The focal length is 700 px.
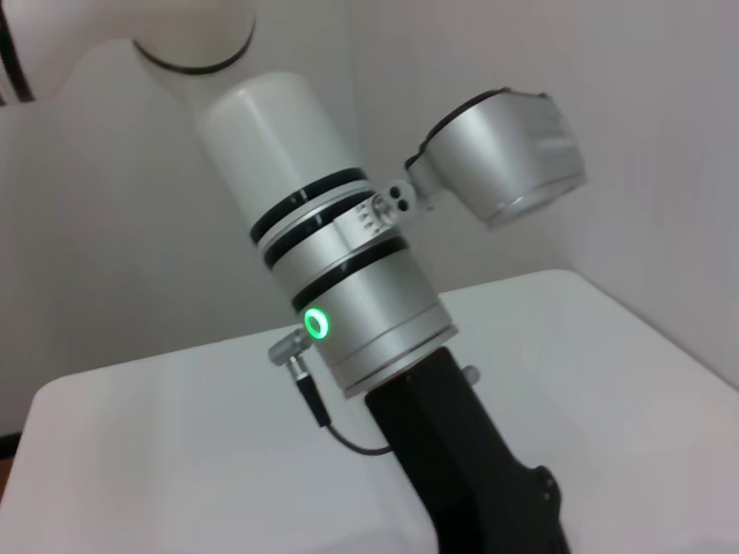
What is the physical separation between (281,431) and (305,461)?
4.8cm

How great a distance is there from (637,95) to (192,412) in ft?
1.57

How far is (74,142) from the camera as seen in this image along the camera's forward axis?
1.27 m

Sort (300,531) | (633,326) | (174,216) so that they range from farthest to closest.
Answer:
1. (174,216)
2. (633,326)
3. (300,531)

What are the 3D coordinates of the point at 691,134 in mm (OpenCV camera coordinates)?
(249, -114, 559)

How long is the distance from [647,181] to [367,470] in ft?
1.15

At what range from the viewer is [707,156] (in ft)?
1.80

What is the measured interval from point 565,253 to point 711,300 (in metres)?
0.21

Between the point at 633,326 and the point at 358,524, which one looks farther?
the point at 633,326

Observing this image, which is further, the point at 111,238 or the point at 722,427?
the point at 111,238

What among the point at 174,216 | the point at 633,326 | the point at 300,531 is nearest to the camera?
the point at 300,531

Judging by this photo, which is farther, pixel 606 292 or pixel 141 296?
pixel 141 296

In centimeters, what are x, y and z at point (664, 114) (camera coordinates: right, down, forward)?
(23.7, -13.5, 58.2)

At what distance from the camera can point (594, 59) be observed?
0.65m

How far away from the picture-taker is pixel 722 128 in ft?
1.73

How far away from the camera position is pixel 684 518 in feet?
1.50

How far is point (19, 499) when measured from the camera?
21.82 inches

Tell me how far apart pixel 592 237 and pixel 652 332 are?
0.391 feet

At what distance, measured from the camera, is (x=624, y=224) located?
0.67 m

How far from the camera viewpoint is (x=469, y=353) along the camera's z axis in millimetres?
671

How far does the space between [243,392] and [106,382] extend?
0.15 meters

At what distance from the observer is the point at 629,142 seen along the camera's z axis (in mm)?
630

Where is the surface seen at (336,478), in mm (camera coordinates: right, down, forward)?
(-31, 151, 529)
